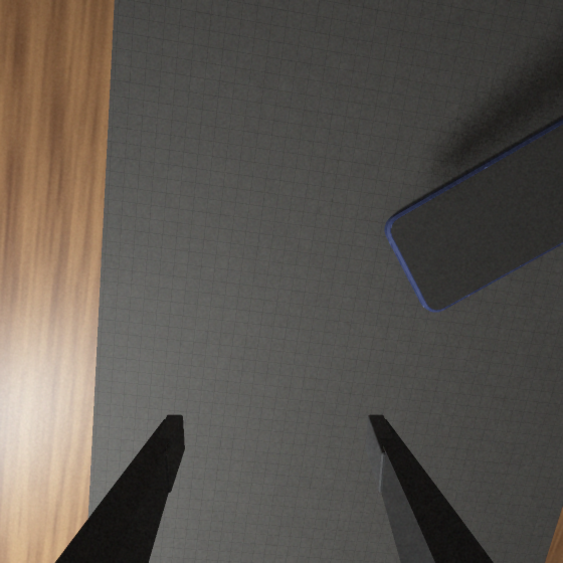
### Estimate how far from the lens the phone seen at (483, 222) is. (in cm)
25.6 cm or so.

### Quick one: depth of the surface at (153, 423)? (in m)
I'd estimate 0.282 m.

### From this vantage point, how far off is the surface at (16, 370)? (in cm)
26.9 cm.

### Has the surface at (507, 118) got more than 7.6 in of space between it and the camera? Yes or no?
Yes.

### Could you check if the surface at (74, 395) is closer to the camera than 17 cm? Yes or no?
No.

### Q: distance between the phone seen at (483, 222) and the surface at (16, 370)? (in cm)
Best guess: 30.2 cm.

